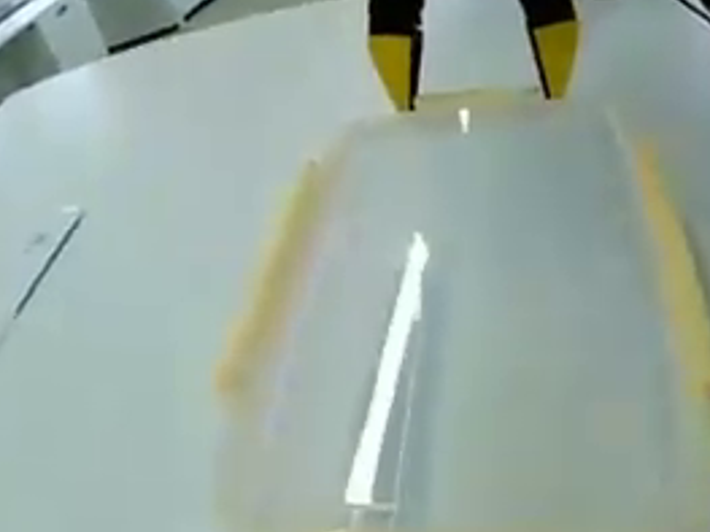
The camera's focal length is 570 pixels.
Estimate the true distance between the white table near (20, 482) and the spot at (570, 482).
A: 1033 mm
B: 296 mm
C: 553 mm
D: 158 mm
B
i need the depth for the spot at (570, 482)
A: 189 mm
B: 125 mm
A
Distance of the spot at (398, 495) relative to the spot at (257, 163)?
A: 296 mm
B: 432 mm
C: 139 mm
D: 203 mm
A
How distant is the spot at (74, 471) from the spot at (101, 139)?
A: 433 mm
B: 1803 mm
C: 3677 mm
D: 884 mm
A
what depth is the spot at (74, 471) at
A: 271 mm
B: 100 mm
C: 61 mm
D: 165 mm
A
